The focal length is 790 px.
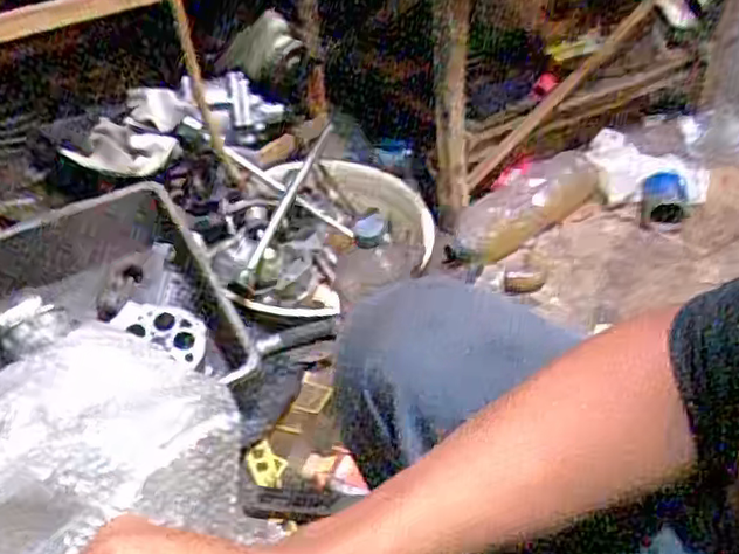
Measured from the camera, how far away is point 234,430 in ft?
2.664

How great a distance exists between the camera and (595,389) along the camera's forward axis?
395 millimetres

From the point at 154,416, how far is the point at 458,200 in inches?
26.50

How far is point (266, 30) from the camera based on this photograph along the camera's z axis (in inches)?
46.48

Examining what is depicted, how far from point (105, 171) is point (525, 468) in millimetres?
895

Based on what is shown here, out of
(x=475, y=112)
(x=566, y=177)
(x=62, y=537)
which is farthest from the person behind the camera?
(x=475, y=112)

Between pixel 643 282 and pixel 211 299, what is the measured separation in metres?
0.664

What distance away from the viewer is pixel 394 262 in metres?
1.126

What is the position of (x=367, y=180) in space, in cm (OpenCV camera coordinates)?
(-0.3, -16.3, 132.6)

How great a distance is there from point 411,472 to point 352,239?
0.884 metres

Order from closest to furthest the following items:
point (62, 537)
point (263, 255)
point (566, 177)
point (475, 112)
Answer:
1. point (62, 537)
2. point (263, 255)
3. point (566, 177)
4. point (475, 112)

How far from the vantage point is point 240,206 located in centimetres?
115.1

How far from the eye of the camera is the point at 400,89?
1311 mm

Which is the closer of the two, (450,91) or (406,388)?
(406,388)

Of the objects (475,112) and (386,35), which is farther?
(475,112)

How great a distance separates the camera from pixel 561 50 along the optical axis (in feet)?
4.286

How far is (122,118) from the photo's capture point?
3.748 feet

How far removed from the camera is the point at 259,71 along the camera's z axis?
1265 mm

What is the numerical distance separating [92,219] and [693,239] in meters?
0.928

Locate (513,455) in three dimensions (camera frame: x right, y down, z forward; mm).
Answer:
(69, 86, 377)

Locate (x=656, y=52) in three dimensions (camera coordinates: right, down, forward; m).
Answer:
(0.533, -0.418, 1.457)

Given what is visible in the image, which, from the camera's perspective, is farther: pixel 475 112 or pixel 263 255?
pixel 475 112

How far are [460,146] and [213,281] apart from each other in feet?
1.417
